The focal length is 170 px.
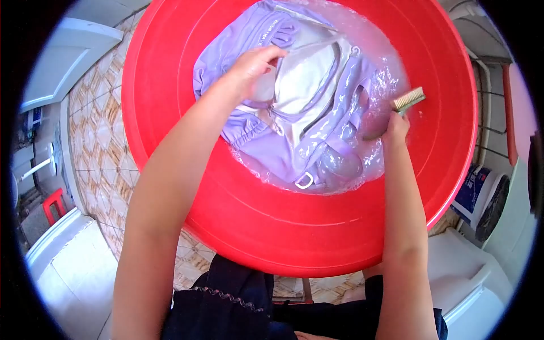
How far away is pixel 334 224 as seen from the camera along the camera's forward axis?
0.350 metres

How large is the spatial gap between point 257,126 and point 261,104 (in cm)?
5.2

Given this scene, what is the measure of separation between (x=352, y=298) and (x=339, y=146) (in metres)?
0.644

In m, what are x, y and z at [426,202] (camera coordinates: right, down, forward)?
(0.334, 0.060, 0.280)

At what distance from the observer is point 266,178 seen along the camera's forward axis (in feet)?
1.385

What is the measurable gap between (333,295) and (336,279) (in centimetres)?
13.2

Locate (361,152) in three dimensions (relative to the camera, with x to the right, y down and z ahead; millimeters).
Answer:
(212, -57, 400)

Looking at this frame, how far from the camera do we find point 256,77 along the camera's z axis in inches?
8.80

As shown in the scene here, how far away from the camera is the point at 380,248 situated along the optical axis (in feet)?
0.928

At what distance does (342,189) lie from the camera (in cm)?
42.5

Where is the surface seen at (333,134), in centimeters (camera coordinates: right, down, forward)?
(13.1, -9.5, 38.1)

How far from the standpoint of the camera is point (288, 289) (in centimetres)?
60.8

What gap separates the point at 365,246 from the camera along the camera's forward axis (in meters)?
0.293

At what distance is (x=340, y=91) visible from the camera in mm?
343

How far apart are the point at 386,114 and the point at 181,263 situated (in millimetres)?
879

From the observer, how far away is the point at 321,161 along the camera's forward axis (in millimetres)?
410

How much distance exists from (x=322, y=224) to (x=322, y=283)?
0.419m
